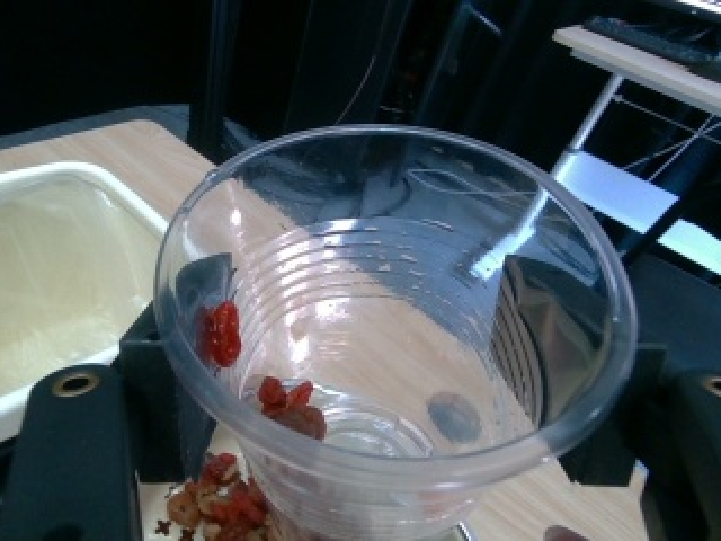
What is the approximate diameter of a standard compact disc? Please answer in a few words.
About 12 centimetres.
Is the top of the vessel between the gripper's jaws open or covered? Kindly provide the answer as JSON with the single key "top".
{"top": "open"}
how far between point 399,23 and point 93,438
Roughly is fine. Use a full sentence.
The straight-line distance between point 399,23 and point 93,438 is 151 centimetres.
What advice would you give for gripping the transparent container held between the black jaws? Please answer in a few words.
Grip gently to avoid crushing it.
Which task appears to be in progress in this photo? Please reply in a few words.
Transferring dried fruit with a cup.
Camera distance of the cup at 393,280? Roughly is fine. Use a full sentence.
The photo places the cup at 393,280 at a depth of 15 centimetres.
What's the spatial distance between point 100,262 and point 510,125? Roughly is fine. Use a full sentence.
The distance separating point 100,262 and point 510,125 is roughly 197 centimetres.
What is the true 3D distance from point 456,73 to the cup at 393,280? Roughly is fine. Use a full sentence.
The estimated distance from the cup at 393,280 to point 456,73 is 149 centimetres.
